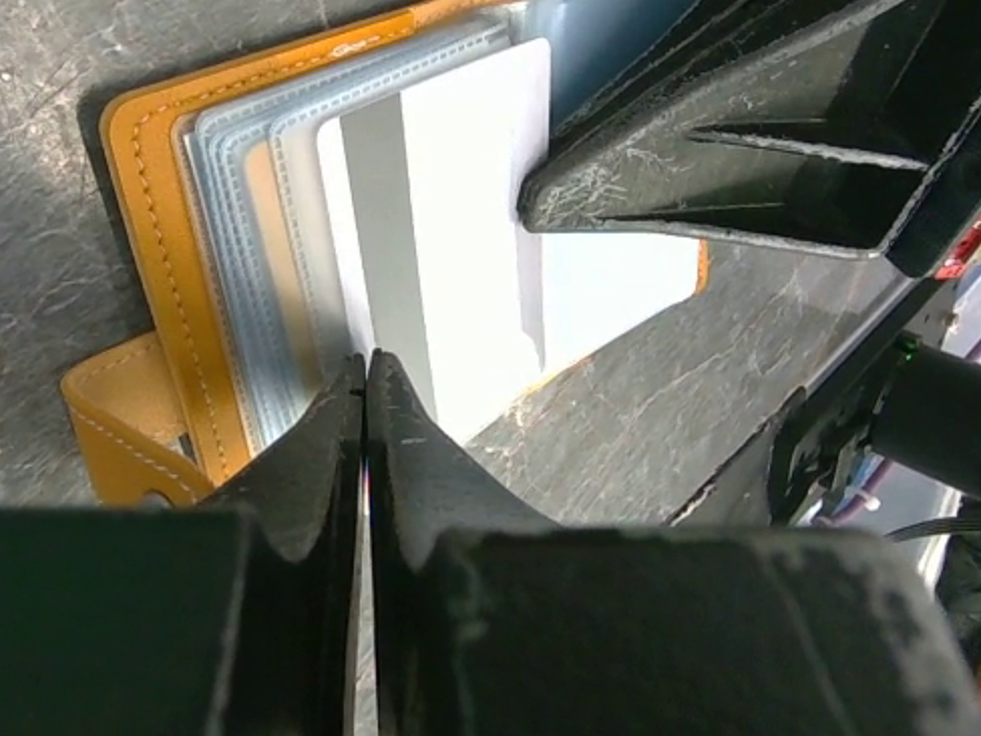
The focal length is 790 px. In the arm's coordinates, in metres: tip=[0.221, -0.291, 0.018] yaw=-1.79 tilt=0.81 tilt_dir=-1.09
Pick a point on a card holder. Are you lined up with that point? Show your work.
Card holder: pixel (181, 358)
Where the gripper would land if lowered straight down: (324, 352)
Offset right in the picture ≈ -0.033 m
Offset up in the picture ≈ 0.012 m
Picture right, in the arm's axes = (cos(yaw), sin(yaw)) = (cos(-1.79), sin(-1.79)) = (-0.217, -0.976)
Picture up, in the arm's axes = (-sin(yaw), cos(yaw)) = (0.976, -0.217)
Move = offset right × picture right + offset up × picture up = -0.033 × (-0.217, -0.976) + 0.012 × (0.976, -0.217) = (0.019, 0.030) m
Goal = tip + move = (0.221, -0.291) + (0.019, 0.030) = (0.240, -0.261) m
Length of the move = √(0.019² + 0.030²) = 0.036 m
Lined up (within 0.02 m)? 0.036 ≥ 0.02, so no
